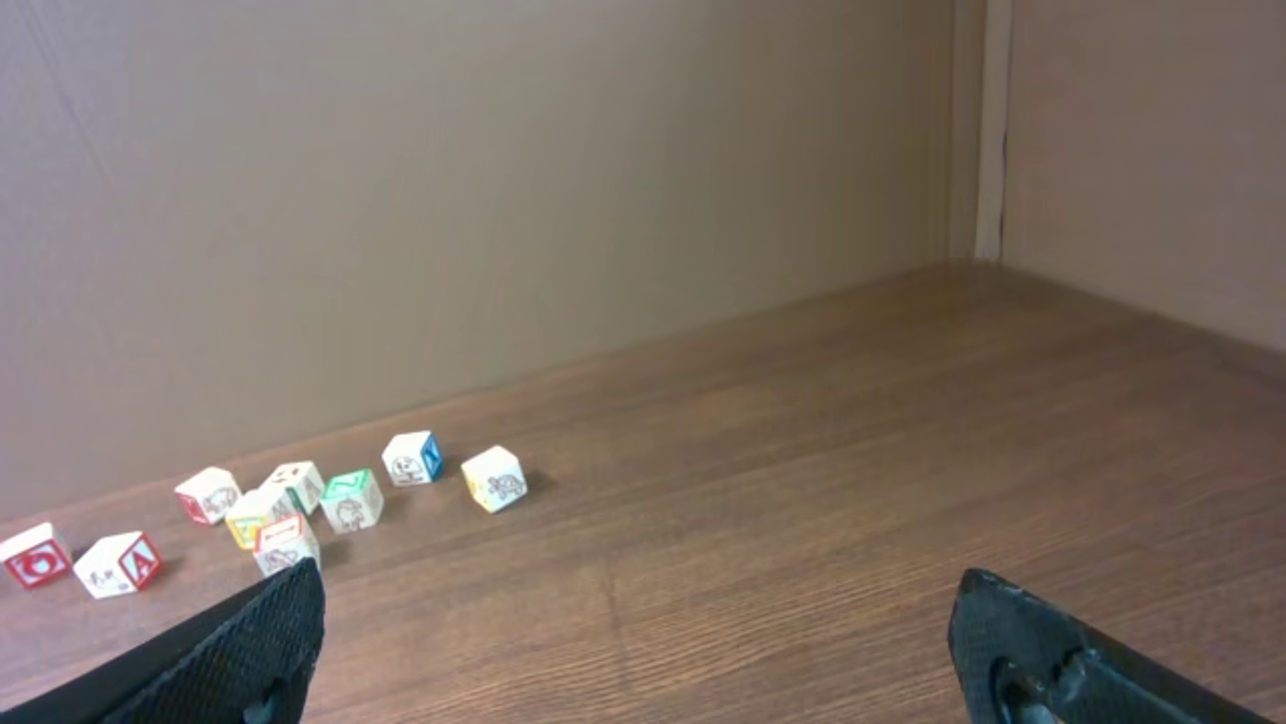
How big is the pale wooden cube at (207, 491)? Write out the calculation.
Real size ≈ 4.0 cm
Edges: (197, 474), (223, 517)
Size in pixels = √((223 - 197)² + (517 - 474)²) = 50 px
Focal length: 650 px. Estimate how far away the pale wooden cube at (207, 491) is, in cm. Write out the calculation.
Distance = focal length × real size / size in pixels = 650 × 4.0 / 50 = 52.0 cm
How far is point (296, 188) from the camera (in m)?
0.526
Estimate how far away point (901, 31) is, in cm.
60.0
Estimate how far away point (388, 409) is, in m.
0.620
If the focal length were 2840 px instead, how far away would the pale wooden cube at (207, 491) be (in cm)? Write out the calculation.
Distance = focal length × real size / size in pixels = 2840 × 4.0 / 50 = 227.2 cm
